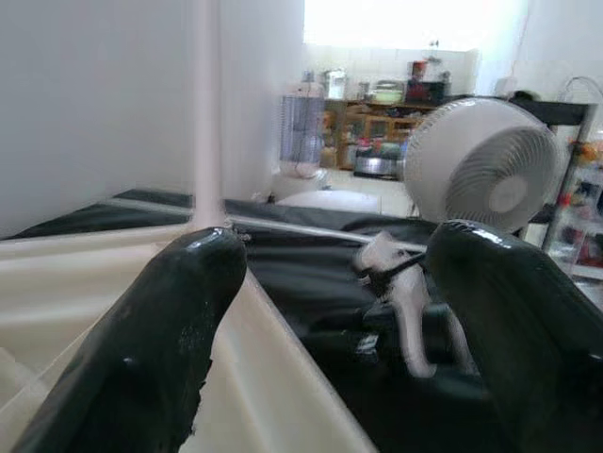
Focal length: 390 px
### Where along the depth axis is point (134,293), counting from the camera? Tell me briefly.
Seen from the camera, point (134,293) lies at a depth of 2.6 inches.

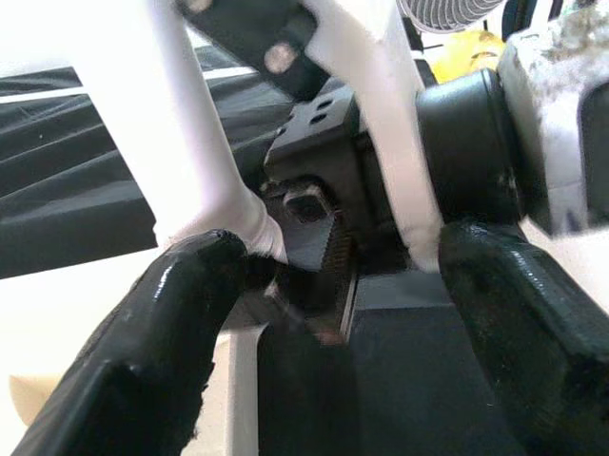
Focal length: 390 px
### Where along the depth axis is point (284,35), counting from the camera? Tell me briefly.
Seen from the camera, point (284,35) lies at a depth of 3.0 inches.

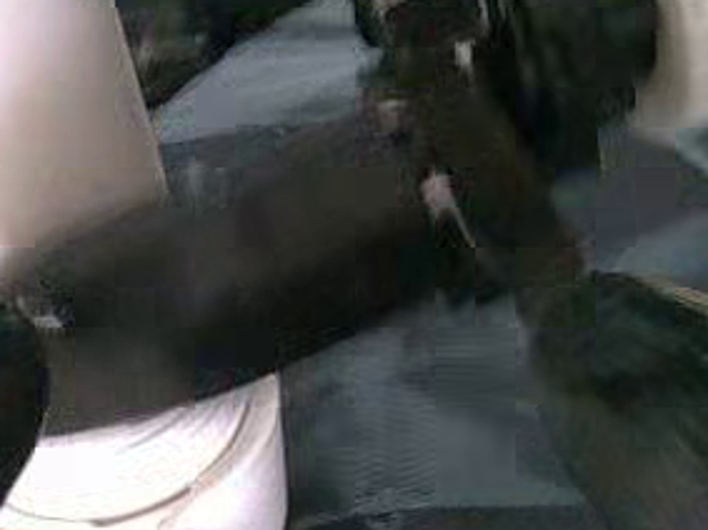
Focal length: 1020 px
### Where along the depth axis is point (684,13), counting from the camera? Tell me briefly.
Seen from the camera, point (684,13) lies at a depth of 4.8 inches.

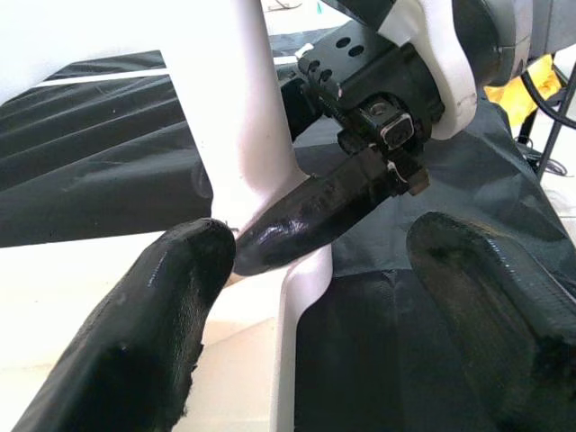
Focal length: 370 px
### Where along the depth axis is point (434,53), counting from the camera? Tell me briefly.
Seen from the camera, point (434,53) lies at a depth of 4.5 inches.

